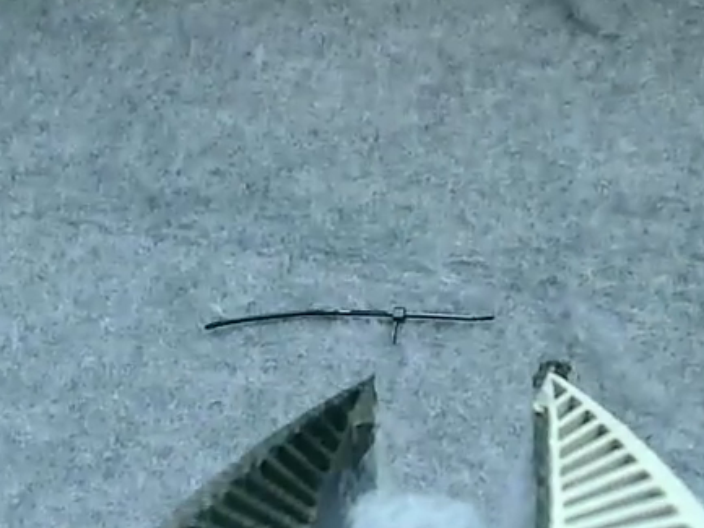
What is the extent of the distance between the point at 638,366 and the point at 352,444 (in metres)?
0.16

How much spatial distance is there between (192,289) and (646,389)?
0.17m

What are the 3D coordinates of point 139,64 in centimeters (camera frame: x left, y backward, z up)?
(9.0, -32.2, 8.4)

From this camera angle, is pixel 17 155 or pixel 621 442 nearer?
pixel 621 442

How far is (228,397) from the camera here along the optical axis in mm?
279

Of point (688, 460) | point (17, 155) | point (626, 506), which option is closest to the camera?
point (626, 506)

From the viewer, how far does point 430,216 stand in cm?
27.4

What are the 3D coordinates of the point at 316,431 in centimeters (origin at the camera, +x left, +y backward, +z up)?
(0.6, -11.9, -2.7)

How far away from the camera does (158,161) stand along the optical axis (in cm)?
30.9

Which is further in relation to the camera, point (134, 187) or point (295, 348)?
point (134, 187)

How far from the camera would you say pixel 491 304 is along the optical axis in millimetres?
261

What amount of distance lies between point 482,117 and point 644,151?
60 mm

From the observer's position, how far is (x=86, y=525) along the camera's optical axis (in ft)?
0.93

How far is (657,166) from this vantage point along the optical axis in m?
0.26

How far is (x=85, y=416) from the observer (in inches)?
11.50

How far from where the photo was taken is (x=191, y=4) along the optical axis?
12.68 inches

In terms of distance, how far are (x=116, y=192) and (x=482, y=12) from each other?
0.16 m
